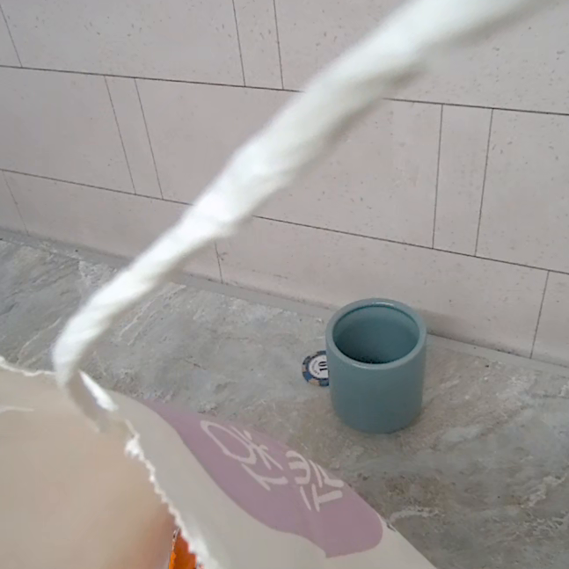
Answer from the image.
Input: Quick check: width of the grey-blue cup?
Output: 2.8 inches.
